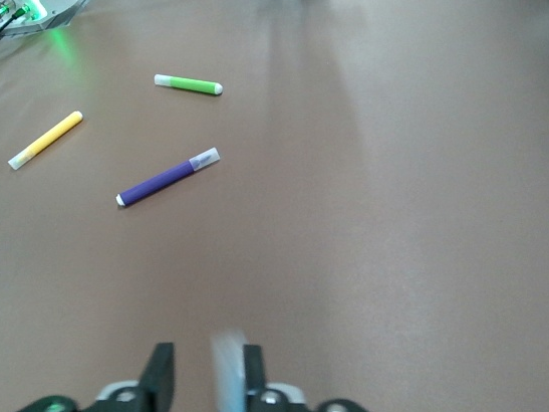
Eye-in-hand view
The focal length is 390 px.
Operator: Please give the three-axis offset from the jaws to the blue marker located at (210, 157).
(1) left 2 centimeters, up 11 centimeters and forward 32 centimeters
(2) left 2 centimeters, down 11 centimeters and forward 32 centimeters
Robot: 1
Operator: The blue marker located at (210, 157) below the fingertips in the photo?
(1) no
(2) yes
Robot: 1
